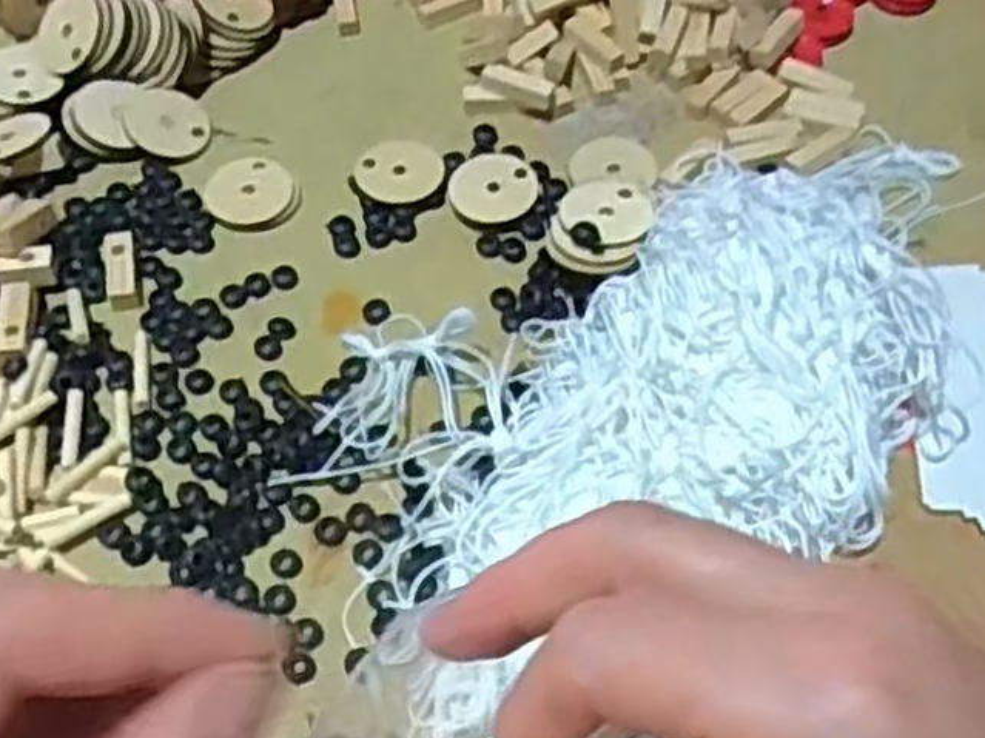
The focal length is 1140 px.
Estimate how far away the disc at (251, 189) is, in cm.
45.5
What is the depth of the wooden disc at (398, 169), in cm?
45.7
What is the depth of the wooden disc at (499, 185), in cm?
45.1
